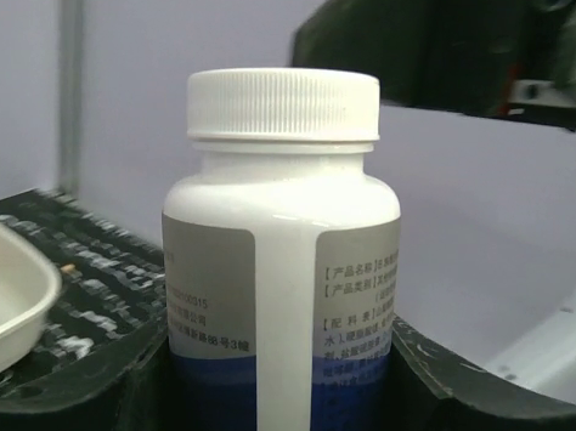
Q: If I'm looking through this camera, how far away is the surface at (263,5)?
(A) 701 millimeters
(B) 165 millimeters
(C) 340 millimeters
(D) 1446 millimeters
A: (A)
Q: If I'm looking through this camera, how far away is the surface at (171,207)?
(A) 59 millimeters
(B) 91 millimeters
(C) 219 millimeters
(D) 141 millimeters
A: (B)
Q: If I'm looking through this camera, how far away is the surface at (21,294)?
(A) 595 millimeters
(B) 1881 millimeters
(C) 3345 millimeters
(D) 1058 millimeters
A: (A)
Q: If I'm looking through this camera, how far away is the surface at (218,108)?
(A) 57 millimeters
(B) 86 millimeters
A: (B)
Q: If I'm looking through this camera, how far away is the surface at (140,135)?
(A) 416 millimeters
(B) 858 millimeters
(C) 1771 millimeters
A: (B)
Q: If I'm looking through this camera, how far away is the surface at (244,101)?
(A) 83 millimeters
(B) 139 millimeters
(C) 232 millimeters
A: (A)
